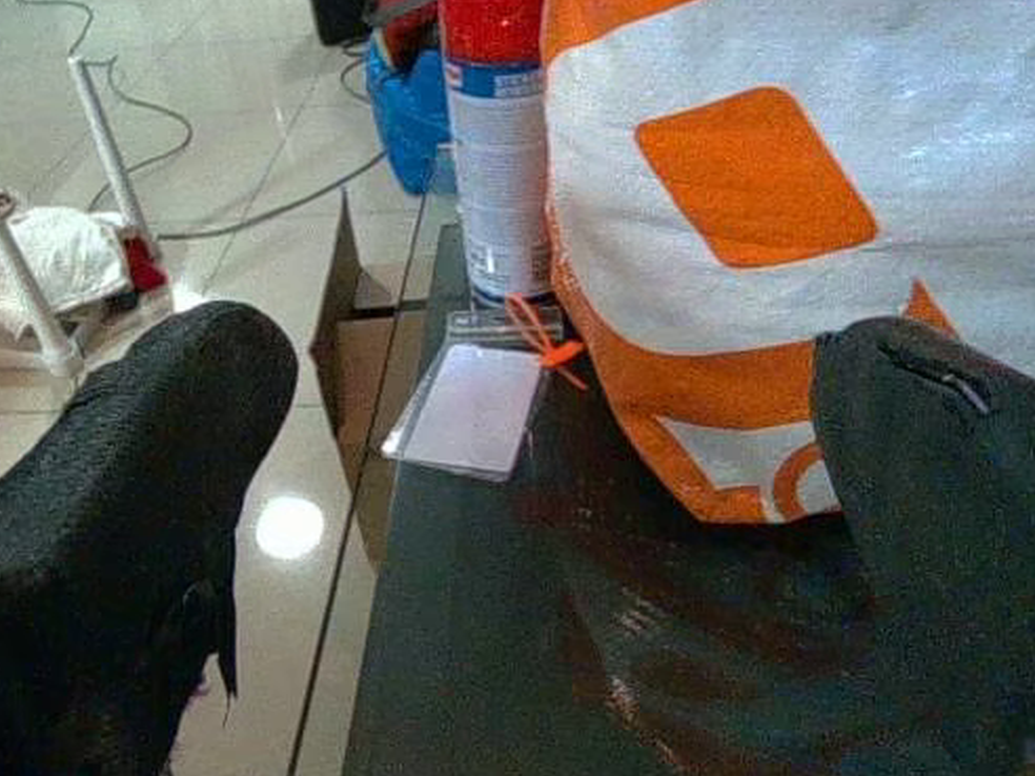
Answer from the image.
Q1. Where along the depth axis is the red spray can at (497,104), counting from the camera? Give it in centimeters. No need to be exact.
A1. Close to 38 cm.

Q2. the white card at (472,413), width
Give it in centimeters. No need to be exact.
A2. My estimate is 5 cm.

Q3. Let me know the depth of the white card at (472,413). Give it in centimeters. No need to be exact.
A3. Maybe 40 cm.

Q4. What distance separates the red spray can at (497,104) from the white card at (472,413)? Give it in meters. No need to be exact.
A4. roughly 0.14 m

